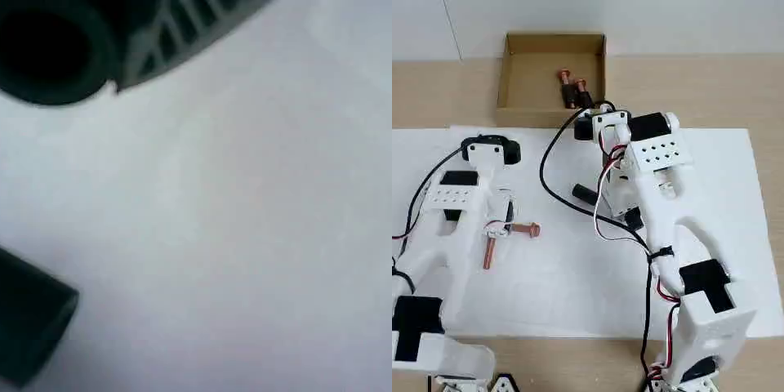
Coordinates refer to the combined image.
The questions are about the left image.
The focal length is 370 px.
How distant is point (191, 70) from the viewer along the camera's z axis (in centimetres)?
16.4

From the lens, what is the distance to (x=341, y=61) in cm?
15.8

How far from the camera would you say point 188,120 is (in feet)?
0.57

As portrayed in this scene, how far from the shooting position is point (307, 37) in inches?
6.06

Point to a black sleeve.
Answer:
[39,49]

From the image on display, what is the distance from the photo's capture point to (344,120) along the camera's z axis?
16.9 centimetres

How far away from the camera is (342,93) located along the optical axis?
16.4cm

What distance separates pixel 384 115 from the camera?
167 mm
